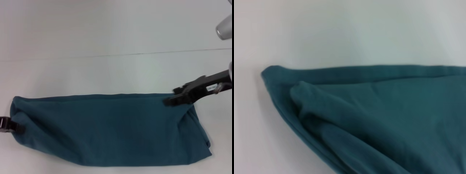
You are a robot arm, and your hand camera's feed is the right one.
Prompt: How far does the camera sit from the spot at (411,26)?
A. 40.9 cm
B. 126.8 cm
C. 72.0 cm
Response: A

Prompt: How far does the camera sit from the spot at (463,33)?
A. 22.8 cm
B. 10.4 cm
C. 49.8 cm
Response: C

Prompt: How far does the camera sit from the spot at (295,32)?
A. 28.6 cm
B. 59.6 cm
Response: A

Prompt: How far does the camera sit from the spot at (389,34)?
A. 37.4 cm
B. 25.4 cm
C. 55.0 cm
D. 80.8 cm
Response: A

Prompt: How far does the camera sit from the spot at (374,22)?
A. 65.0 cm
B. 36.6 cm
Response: B

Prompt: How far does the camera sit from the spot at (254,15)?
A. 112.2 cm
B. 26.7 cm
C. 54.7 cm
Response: B

